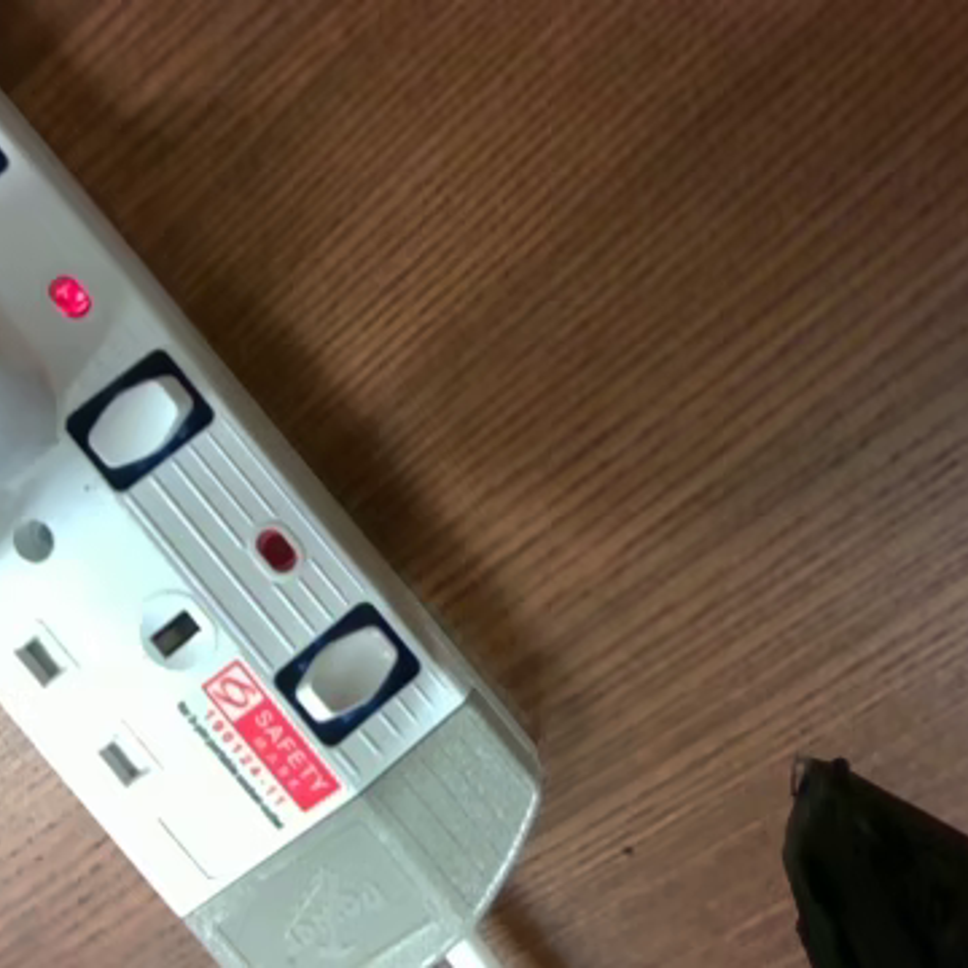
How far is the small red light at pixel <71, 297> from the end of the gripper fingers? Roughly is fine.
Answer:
About 9 centimetres.
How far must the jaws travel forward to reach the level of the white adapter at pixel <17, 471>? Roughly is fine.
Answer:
Roughly 5 centimetres ahead of the tips.
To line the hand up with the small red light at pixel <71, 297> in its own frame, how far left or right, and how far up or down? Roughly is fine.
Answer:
It's 5 centimetres left and 4 centimetres up in the gripper's frame.
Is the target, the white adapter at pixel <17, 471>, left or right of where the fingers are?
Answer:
It's left for the white adapter at pixel <17, 471>.
